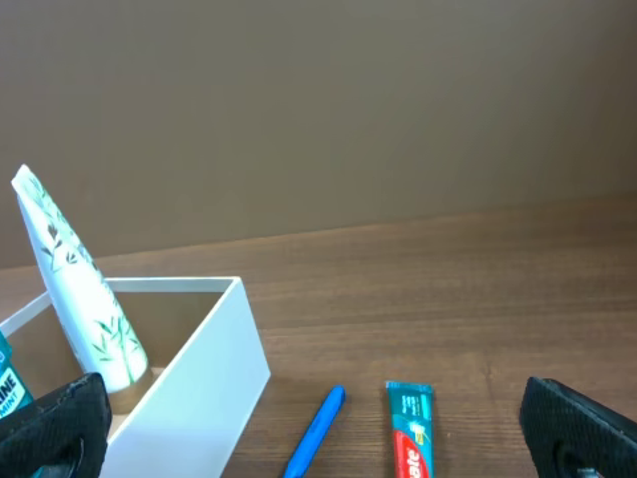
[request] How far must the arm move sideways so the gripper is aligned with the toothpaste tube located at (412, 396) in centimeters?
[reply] right 6.3
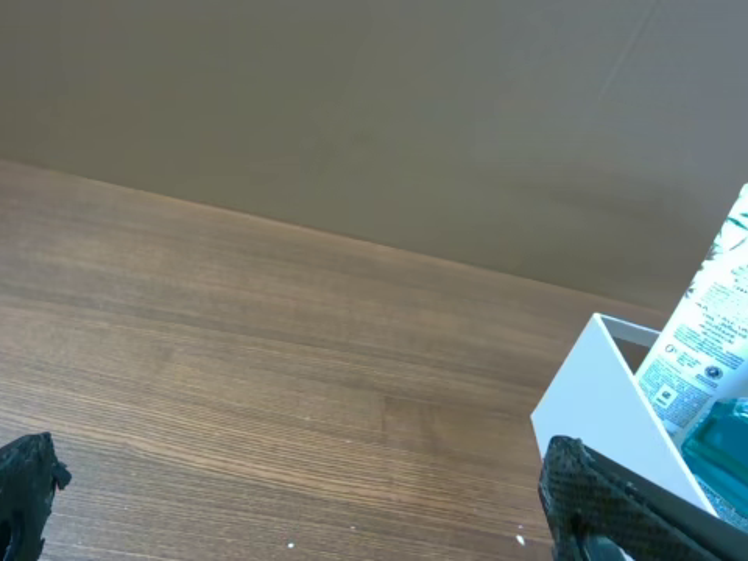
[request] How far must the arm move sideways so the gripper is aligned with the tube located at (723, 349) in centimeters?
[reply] right 25.2
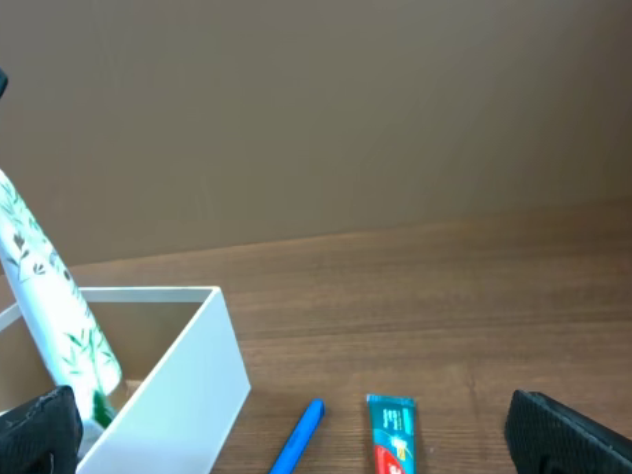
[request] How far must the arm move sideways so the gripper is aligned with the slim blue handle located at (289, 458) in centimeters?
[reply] left 1.1
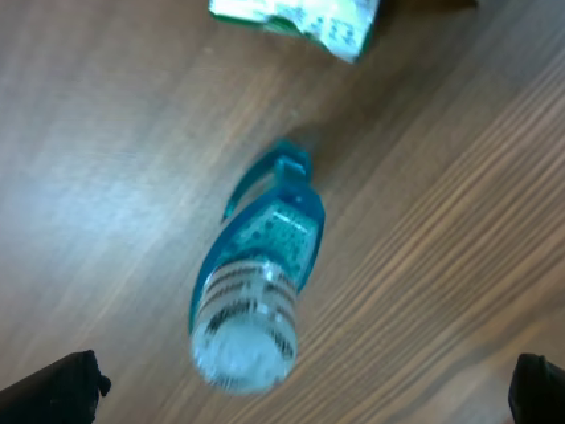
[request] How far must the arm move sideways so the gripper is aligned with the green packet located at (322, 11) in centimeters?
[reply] right 0.9
